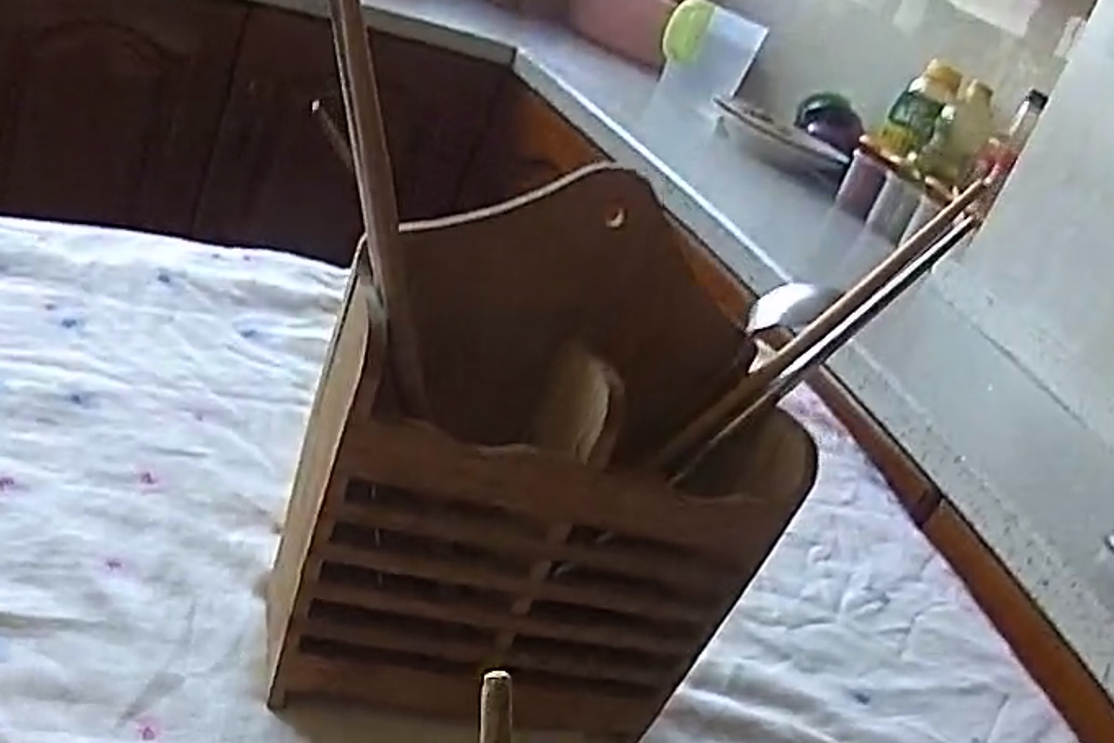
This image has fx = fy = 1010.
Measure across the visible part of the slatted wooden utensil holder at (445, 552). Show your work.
True size: about 18.6 cm
Edges: (521, 724), (580, 174)
Apparent size = sqrt((580 - 521)^2 + (724 - 174)^2) = 553 px
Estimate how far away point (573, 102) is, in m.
1.118
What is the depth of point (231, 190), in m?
1.285
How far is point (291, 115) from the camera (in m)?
1.241
